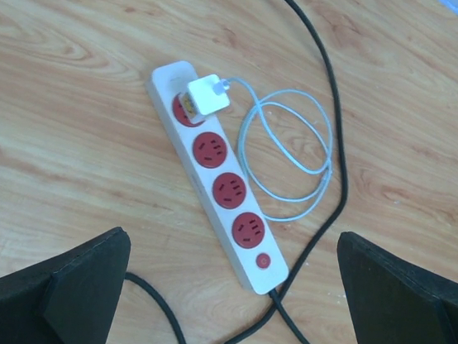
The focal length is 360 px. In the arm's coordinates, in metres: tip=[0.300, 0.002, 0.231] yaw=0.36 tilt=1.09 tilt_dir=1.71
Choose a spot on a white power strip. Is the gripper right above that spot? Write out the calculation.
White power strip: pixel (203, 147)
Going straight down, the gripper lands at: (145, 241)
Error right in the picture ≈ 0.046 m
Error up in the picture ≈ 0.093 m
Picture right, in the arm's axes = (cos(yaw), sin(yaw)) = (cos(0.36), sin(0.36)) = (0.936, 0.352)
Picture up, in the arm's axes = (-sin(yaw), cos(yaw)) = (-0.352, 0.936)
Move = error right * picture right + error up * picture up = 0.046 * (0.936, 0.352) + 0.093 * (-0.352, 0.936) = (0.010, 0.103) m
Target = tip + move = (0.300, 0.002) + (0.010, 0.103) = (0.310, 0.105) m
Distance to move = sqrt(0.010^2 + 0.103^2) = 0.103 m
Lined up (within 0.02 m)? 0.103 >= 0.02, so no
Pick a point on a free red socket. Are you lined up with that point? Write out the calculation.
Free red socket: pixel (247, 226)
Going straight down, the gripper lands at: (145, 241)
Error right in the picture ≈ 0.096 m
Error up in the picture ≈ 0.017 m
Picture right, in the arm's axes = (cos(yaw), sin(yaw)) = (cos(0.36), sin(0.36)) = (0.936, 0.352)
Picture up, in the arm's axes = (-sin(yaw), cos(yaw)) = (-0.352, 0.936)
Move = error right * picture right + error up * picture up = 0.096 * (0.936, 0.352) + 0.017 * (-0.352, 0.936) = (0.084, 0.050) m
Target = tip + move = (0.300, 0.002) + (0.084, 0.050) = (0.384, 0.052) m
Distance to move = sqrt(0.084^2 + 0.050^2) = 0.098 m
Lined up (within 0.02 m)? 0.098 >= 0.02, so no
